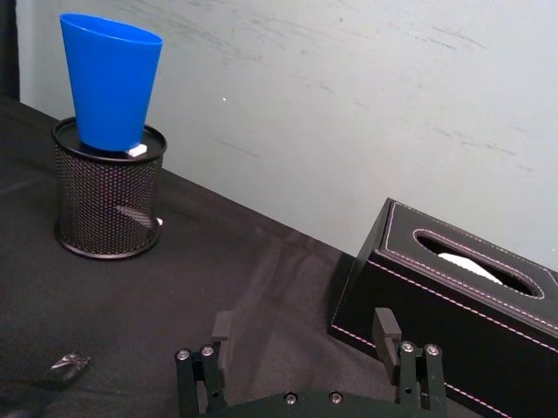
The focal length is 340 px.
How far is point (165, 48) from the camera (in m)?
0.711
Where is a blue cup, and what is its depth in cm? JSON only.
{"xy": [111, 56], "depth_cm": 21.2}
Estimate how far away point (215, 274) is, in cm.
32.0
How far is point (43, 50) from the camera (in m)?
0.806
